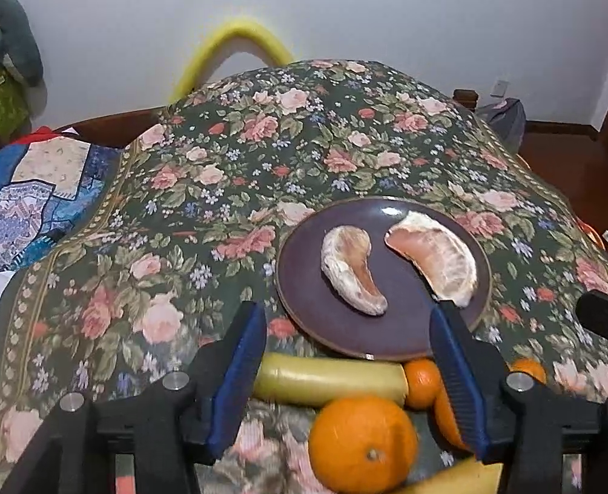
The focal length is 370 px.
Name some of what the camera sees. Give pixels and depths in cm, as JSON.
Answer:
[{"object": "large orange", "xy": [363, 445], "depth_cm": 18.6}, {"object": "small mandarin", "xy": [422, 381], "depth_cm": 23.8}, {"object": "flowered bedspread", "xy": [227, 187], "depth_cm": 49.5}, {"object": "dark purple plate", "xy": [337, 315], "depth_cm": 30.7}]

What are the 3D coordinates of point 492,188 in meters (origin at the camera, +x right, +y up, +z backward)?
(0.255, 0.077, -0.457)

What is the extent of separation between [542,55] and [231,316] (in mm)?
1979

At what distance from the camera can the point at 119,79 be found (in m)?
1.300

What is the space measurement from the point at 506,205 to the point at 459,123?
240mm

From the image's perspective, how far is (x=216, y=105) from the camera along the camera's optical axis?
0.613 metres

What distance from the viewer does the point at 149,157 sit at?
0.575 metres

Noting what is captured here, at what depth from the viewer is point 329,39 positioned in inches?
52.37

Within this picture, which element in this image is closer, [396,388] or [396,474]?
[396,474]

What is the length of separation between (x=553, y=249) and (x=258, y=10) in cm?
132.0

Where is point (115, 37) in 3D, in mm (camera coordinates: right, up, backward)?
(-777, 796, -1172)

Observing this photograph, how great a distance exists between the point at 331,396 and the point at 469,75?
68.16 inches

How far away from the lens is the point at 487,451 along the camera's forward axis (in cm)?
6.2

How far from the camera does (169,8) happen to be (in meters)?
1.139

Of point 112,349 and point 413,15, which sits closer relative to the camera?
point 112,349

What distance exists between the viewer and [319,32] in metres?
1.302

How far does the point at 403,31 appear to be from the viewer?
1.329 meters

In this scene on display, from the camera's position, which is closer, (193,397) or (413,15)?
(193,397)
